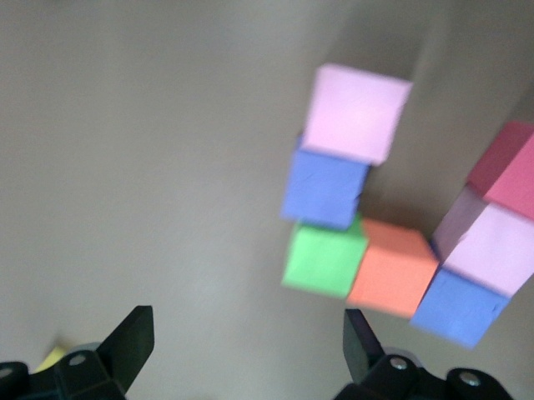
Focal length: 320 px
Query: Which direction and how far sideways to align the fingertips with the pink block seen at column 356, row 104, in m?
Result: right 0.074 metres
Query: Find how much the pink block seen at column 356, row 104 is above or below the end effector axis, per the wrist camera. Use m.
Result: up 0.128 metres
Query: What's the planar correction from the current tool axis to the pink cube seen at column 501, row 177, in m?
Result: right 0.185 metres; up 0.075 metres
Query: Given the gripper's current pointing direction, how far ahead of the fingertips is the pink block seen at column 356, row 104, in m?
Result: 0.082 metres
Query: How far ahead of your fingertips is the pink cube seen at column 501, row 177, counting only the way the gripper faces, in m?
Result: 0.085 metres
